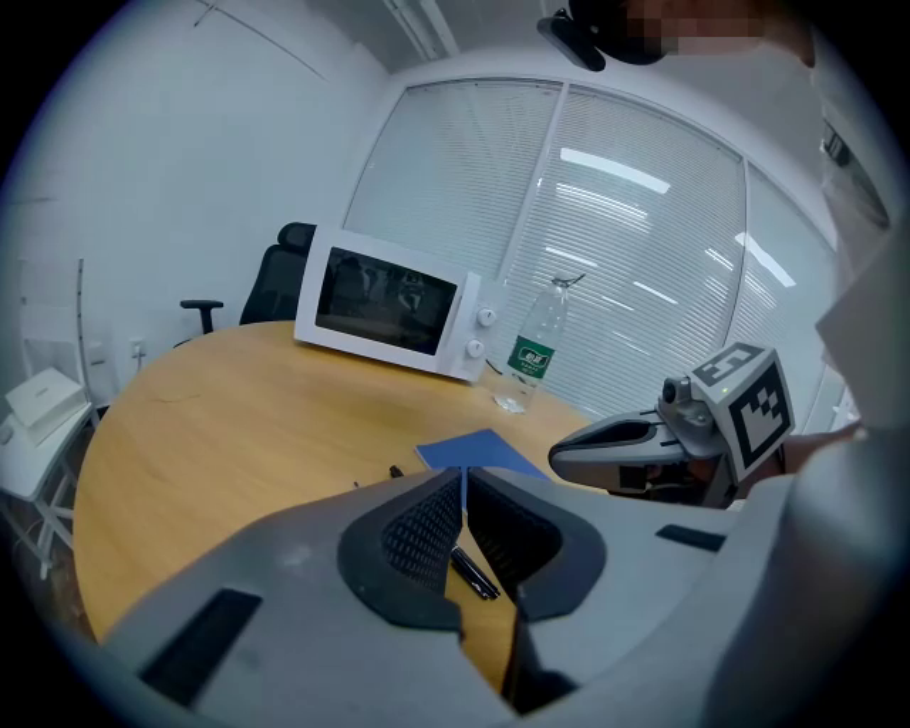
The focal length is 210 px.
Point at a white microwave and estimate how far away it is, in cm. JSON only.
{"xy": [377, 299], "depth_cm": 40.9}
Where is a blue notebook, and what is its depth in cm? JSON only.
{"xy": [481, 448], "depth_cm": 29.8}
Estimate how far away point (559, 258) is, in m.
0.81
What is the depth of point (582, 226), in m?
0.76
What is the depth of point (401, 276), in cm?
40.5
